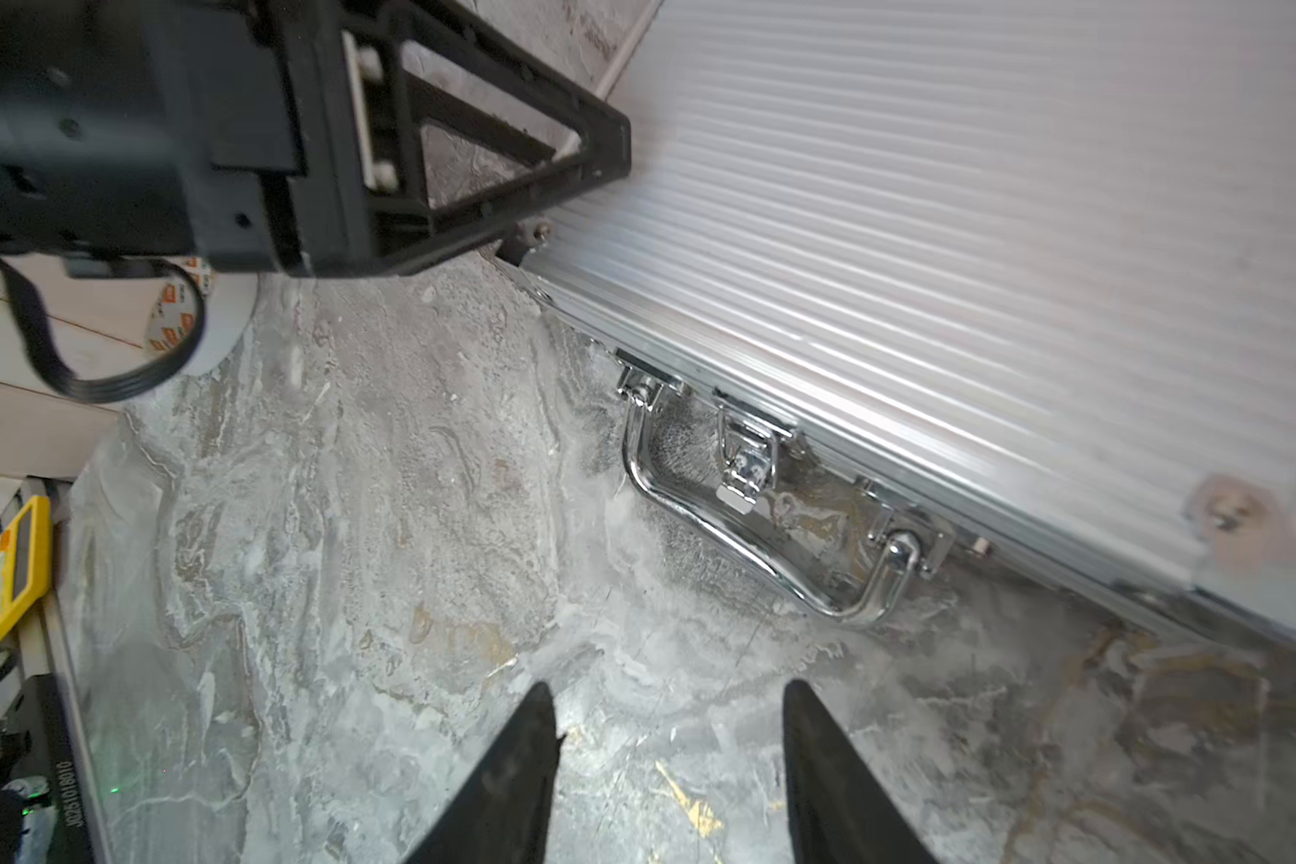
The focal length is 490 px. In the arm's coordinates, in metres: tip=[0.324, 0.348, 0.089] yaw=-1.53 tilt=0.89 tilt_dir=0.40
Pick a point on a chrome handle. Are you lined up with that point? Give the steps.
Chrome handle: pixel (751, 536)
Where the gripper would land, going straight down: (766, 676)
Gap right in the image ~ 0.000 m
Gap up in the image ~ 0.041 m
Image right, in the arm's axes = (cos(yaw), sin(yaw)) = (cos(-1.53), sin(-1.53)) = (0.041, -0.999)
Image up, in the arm's axes = (-sin(yaw), cos(yaw)) = (0.999, 0.041)
Move = gap right * image right + gap up * image up = 0.000 * (0.041, -0.999) + 0.041 * (0.999, 0.041) = (0.041, 0.002) m
Target = tip + move = (0.324, 0.348) + (0.041, 0.002) = (0.365, 0.350) m
Length of the move = sqrt(0.041**2 + 0.002**2) = 0.041 m
Lined up (within 0.02 m)? 0.041 >= 0.02, so no
